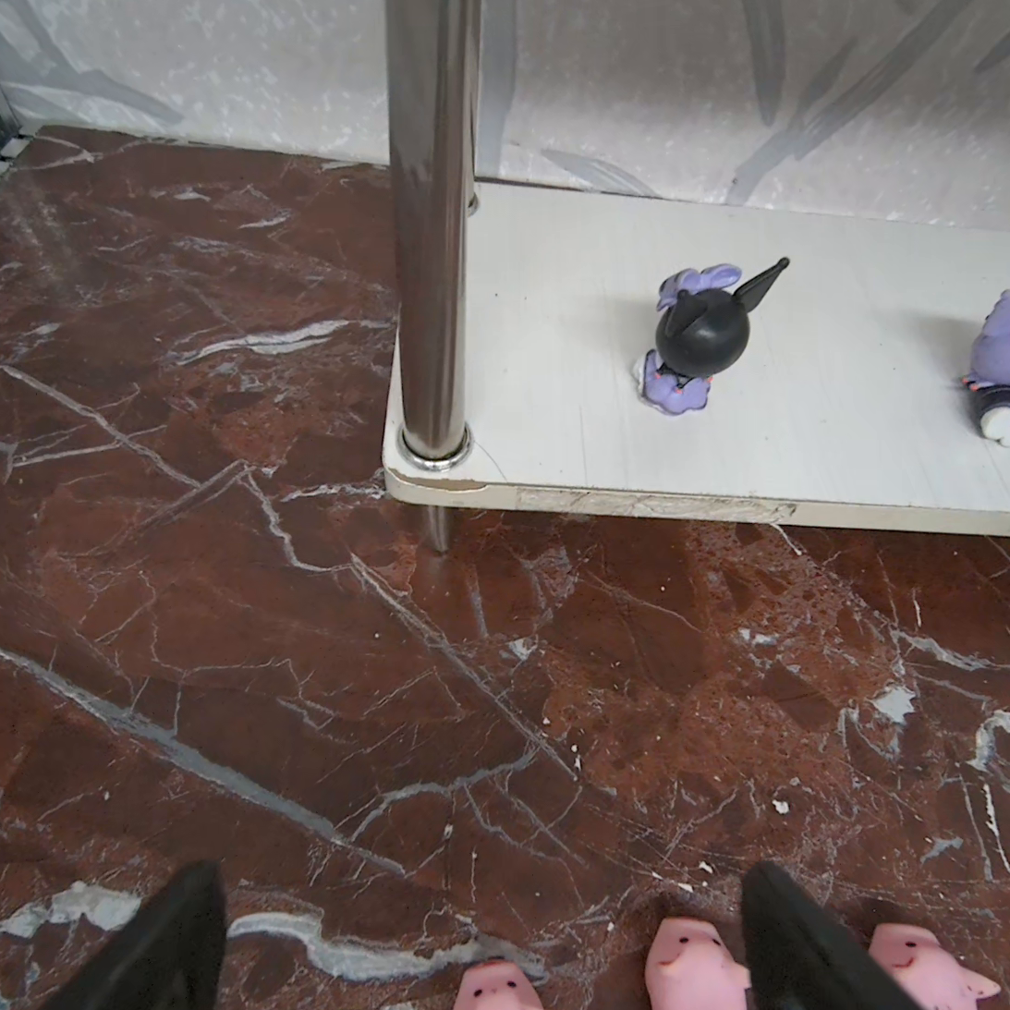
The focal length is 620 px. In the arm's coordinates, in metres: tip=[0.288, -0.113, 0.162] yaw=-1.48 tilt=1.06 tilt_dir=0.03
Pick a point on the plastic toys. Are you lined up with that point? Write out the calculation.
Plastic toys: pixel (699, 334)
Spot straight below the gripper: (442, 950)
Error right in the picture ≈ 0.086 m
Error up in the picture ≈ 0.186 m
Picture right, in the arm's axes = (cos(yaw), sin(yaw)) = (cos(-1.48), sin(-1.48)) = (0.091, -0.996)
Picture up, in the arm's axes = (-sin(yaw), cos(yaw)) = (0.996, 0.091)
Move = error right × picture right + error up × picture up = 0.086 × (0.091, -0.996) + 0.186 × (0.996, 0.091) = (0.193, -0.069) m
New position = tip + move = (0.288, -0.113) + (0.193, -0.069) = (0.481, -0.182) m
Distance to move = √(0.193² + (-0.069)²) = 0.205 m
Lined up (within 0.02 m)? 0.205 ≥ 0.02, so no
